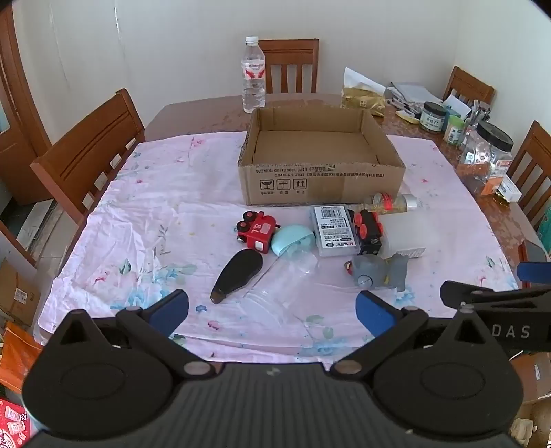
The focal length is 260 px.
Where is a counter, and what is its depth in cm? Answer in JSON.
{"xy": [206, 114], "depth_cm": 67.0}
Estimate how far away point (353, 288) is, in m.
0.303
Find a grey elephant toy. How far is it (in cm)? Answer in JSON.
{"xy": [377, 272], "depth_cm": 26.9}
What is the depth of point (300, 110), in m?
0.512
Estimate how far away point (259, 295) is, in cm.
29.9
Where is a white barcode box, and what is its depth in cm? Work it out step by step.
Location: (333, 230)
Endpoints: (315, 233), (351, 227)
Span in pixels = sqrt((351 - 315)**2 + (233 - 227)**2) = 36 px
Actual span ~ 5.1 cm
Distance = focal length * actual span / span in pixels = 260 * 5.1 / 36 = 36.8 cm
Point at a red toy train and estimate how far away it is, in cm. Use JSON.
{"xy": [256, 232], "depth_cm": 33.3}
